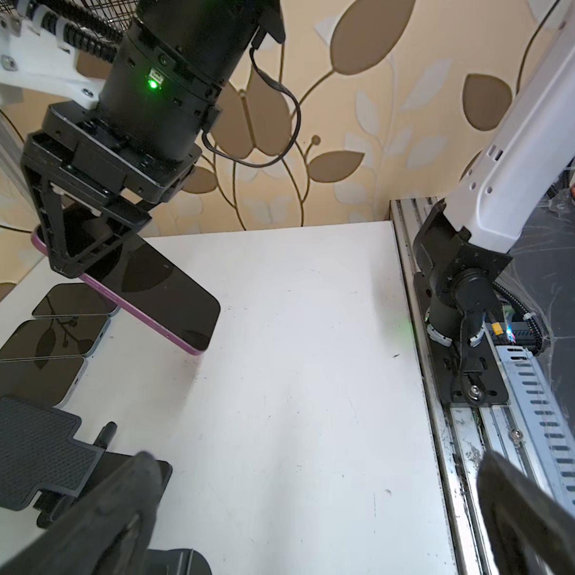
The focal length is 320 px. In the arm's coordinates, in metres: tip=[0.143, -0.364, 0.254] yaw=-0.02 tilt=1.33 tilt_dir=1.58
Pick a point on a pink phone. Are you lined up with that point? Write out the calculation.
Pink phone: at (133, 276)
Where the gripper would land if lowered straight down: below the picture
Error right in the picture ≈ -0.154 m
Error up in the picture ≈ 0.166 m
Picture right, in the arm's axes = (cos(yaw), sin(yaw)) = (cos(-0.02), sin(-0.02)) = (1.000, -0.020)
Picture up, in the arm's axes = (-sin(yaw), cos(yaw)) = (0.020, 1.000)
Move = error right * picture right + error up * picture up = -0.154 * (1.000, -0.020) + 0.166 * (0.020, 1.000) = (-0.151, 0.169) m
Goal = tip + move = (0.143, -0.364) + (-0.151, 0.169) = (-0.008, -0.195) m
Length of the move = sqrt((-0.151)^2 + 0.169^2) = 0.227 m
Lined up (within 0.02 m)? 0.227 >= 0.02, so no
